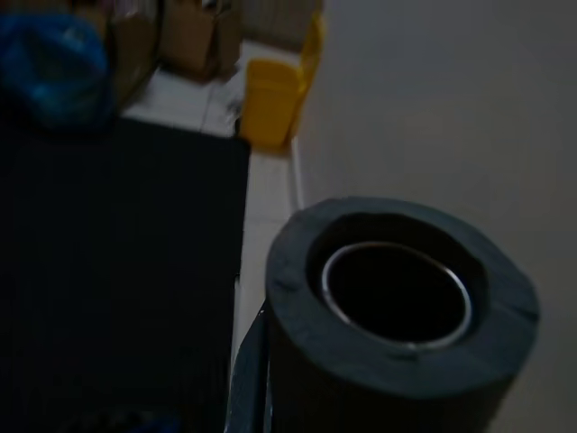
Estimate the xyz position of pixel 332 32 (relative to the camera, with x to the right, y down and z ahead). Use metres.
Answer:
(0.117, -0.488, 0.984)

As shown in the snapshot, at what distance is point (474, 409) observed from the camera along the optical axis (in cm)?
6.2

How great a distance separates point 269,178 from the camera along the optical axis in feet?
3.863

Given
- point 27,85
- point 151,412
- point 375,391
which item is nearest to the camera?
point 375,391

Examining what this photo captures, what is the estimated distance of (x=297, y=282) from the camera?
0.074 m

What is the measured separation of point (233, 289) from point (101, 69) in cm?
73.1

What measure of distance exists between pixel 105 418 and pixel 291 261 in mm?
738

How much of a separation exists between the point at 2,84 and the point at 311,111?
88.5 centimetres

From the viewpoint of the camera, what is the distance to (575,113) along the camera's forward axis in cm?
29.0

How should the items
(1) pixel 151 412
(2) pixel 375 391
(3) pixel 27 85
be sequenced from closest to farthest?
(2) pixel 375 391 < (1) pixel 151 412 < (3) pixel 27 85

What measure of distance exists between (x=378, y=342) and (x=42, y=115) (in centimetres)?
124.9

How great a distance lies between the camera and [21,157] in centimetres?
97.7

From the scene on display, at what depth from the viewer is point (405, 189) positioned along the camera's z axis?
51.1 centimetres

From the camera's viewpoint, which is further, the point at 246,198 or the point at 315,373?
the point at 246,198

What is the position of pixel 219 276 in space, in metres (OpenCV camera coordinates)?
(-0.170, 0.156, 0.889)

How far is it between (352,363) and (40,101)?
1.237 m

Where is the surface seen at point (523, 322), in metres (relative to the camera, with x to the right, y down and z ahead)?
(0.044, 0.020, 0.068)

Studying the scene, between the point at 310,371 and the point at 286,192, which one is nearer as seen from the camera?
the point at 310,371

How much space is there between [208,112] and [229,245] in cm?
62.4

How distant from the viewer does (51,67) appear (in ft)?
3.316

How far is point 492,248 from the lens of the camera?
7.4 cm

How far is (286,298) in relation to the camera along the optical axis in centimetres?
7.1

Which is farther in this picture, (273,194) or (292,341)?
(273,194)
